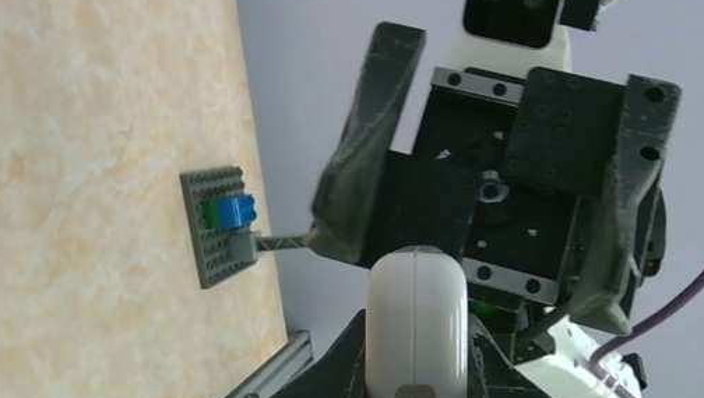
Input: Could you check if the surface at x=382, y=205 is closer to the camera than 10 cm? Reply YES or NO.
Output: NO
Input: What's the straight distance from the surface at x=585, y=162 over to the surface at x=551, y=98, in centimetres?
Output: 3.1
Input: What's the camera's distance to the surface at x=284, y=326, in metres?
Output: 0.892
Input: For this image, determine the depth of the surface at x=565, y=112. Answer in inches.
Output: 9.6
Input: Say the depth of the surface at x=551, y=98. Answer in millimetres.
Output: 246
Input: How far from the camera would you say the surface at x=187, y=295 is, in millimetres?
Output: 659
